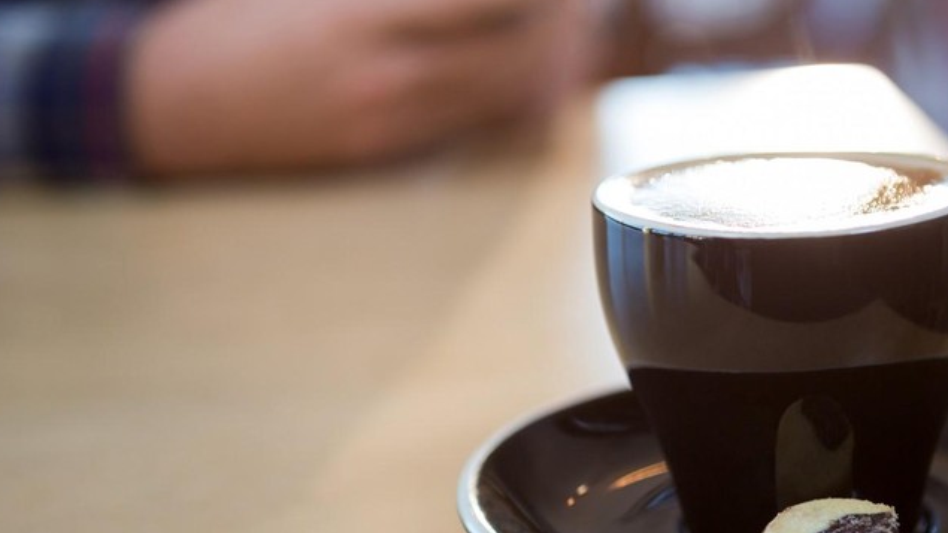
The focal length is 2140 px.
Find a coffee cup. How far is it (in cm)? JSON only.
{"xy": [796, 326], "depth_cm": 43.3}
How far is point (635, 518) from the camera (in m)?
0.479
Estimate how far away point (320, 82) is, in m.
0.890
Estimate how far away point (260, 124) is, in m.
0.900
